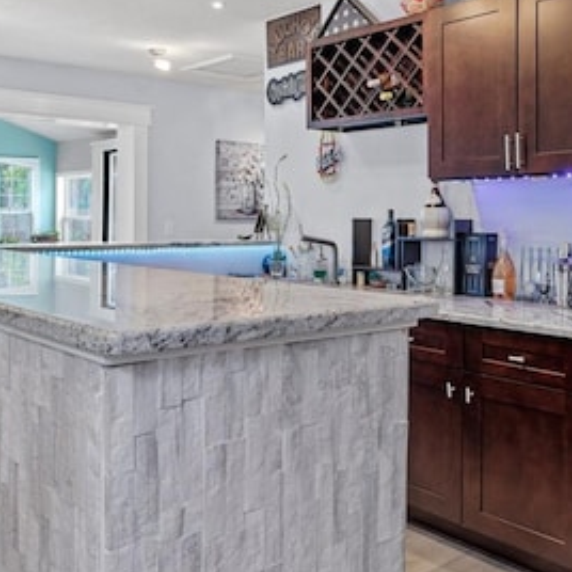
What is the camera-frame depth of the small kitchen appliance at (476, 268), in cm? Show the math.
Opposite edges: (477, 232), (477, 297)
Actual span across the line of sight: about 30.1 cm
Span in the image = 297 - 232 = 65 px
Focal length: about 710 px
Depth = focal length * actual span / span in the image = 710 * 30.1 / 65 = 328.8 cm
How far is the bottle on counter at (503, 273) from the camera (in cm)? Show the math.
Opposite edges: (504, 248), (504, 299)
Actual span across the line of sight: about 22.9 cm
Span in the image = 299 - 248 = 51 px
Depth = focal length * actual span / span in the image = 710 * 22.9 / 51 = 318.8 cm
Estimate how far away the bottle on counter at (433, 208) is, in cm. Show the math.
Opposite edges: (434, 184), (433, 238)
Actual span across the line of sight: about 25.7 cm
Span in the image = sqrt((434 - 433)^2 + (238 - 184)^2) = 54 px
Depth = focal length * actual span / span in the image = 710 * 25.7 / 54 = 337.9 cm
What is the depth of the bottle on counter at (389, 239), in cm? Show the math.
Opposite edges: (388, 208), (388, 269)
Actual span across the line of sight: about 31.6 cm
Span in the image = 269 - 208 = 61 px
Depth = focal length * actual span / span in the image = 710 * 31.6 / 61 = 367.8 cm
